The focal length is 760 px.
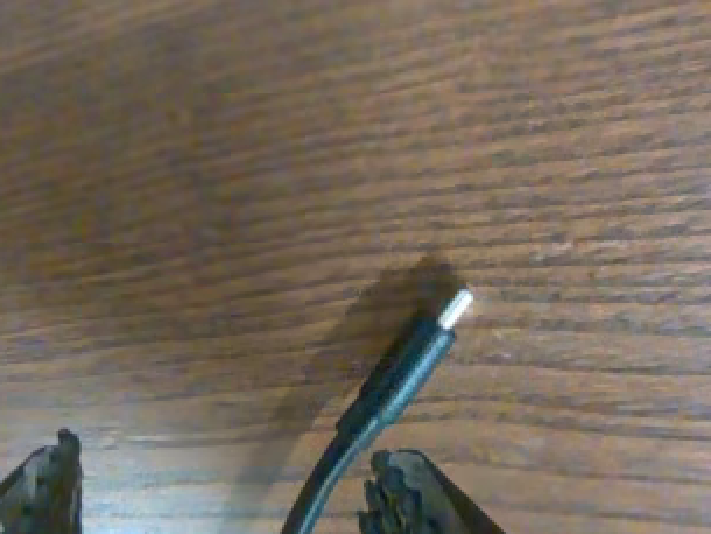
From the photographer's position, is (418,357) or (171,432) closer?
(418,357)

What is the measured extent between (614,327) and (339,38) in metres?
0.065

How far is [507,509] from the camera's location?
137 millimetres

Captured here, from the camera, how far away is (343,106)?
13.2cm

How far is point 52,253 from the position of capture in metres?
0.155

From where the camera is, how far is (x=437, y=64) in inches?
5.00

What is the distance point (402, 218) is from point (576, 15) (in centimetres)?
4.2

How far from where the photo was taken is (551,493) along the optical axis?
13.4 centimetres

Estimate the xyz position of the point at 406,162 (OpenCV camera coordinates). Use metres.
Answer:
(0.008, -0.018, 0.131)

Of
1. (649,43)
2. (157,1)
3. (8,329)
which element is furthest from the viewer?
(8,329)

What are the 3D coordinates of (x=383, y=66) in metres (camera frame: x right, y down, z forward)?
(0.004, -0.034, 0.129)

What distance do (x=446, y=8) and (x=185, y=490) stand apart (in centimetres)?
10.5

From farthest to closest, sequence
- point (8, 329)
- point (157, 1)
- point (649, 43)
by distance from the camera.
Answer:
point (8, 329)
point (157, 1)
point (649, 43)

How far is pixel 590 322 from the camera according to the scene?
12.8cm

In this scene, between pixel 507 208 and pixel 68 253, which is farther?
pixel 68 253

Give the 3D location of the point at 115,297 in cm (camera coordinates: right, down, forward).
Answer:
(-5.0, 0.6, 15.2)

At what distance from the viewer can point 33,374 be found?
162 millimetres

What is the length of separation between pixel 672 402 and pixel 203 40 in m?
0.099

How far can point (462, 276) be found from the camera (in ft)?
0.432

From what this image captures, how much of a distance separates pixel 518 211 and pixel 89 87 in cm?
8.6

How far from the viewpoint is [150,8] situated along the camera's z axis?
0.457 ft

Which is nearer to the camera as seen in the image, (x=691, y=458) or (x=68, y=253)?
(x=691, y=458)

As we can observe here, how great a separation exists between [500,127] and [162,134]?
63mm
